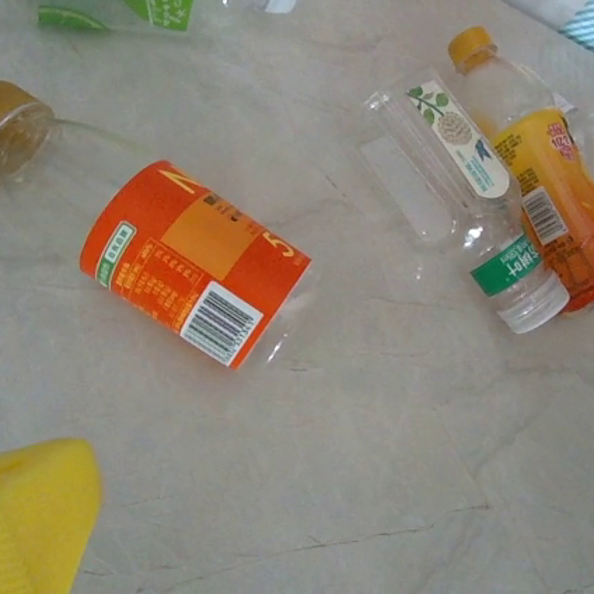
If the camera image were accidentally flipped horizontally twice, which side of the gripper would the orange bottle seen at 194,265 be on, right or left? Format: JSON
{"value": "left"}
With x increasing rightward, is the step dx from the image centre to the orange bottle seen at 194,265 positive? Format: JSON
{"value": "no"}
